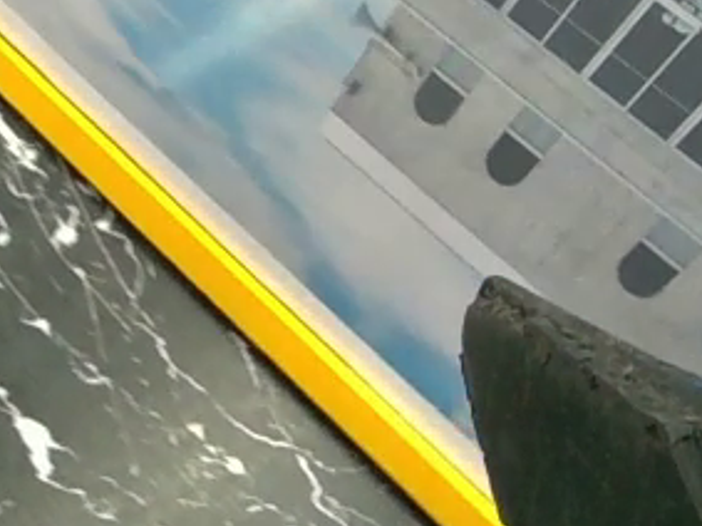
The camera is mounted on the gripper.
Q: What's the depth to the point at (291, 8), in inches? Roughly is fine. Write numbers in words.
A: seventeen inches
Q: I'd like the distance from the camera to the point at (504, 432). (Unit: inches) Roughly is fine. Write numbers in words.
A: five inches
Q: Please compute the straight-line distance between the point at (63, 43) and the point at (28, 241). (Unit: inches) Roughly is fine. Write numbers in words.
A: four inches
Q: Quick check: how far is the point at (351, 169) from the point at (291, 8), in inches? Roughly is fine. Write numbers in words.
A: three inches
